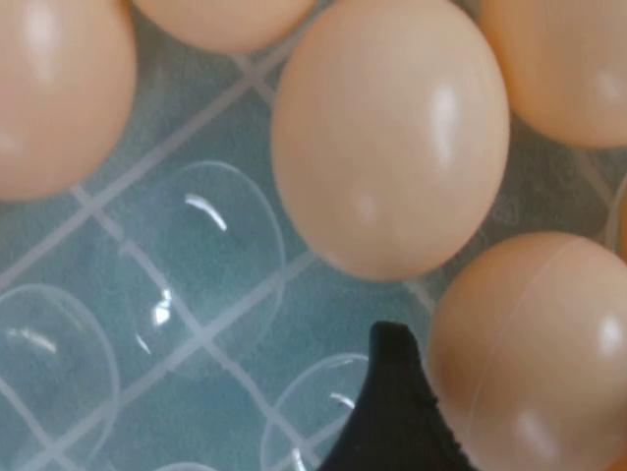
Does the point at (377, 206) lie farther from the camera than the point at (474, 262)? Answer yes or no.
no
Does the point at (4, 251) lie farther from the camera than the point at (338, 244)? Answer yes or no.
yes
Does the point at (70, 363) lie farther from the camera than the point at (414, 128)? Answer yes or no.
yes
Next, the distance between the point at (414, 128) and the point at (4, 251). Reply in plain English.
Going straight from the point at (414, 128) to the point at (4, 251) covers 10.1 cm.
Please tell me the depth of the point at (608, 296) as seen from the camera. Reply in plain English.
From the viewpoint of this photo, the point at (608, 296) is 10.1 cm away.
